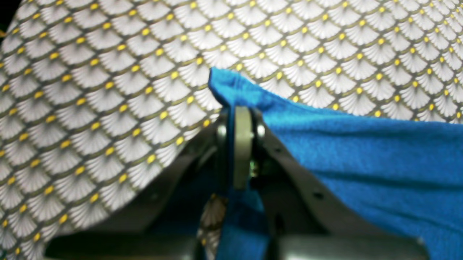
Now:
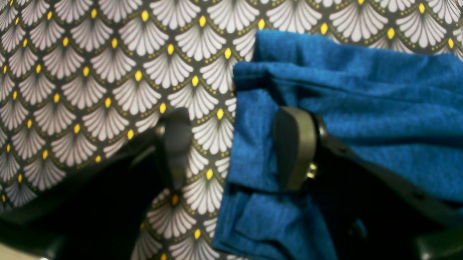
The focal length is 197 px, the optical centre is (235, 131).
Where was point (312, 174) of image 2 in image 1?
on the gripper
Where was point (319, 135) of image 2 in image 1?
on the gripper
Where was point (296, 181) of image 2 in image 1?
on the gripper
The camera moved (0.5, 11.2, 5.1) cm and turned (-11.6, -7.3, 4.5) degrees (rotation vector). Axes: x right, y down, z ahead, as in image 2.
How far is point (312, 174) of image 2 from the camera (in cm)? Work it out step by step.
Same point in image 1: it moves with the camera, so can't triangulate
Depth by eye ≈ 8.7 cm
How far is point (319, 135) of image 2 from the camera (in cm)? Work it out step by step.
Same point in image 1: it moves with the camera, so can't triangulate
Depth by eye ≈ 8.3 cm
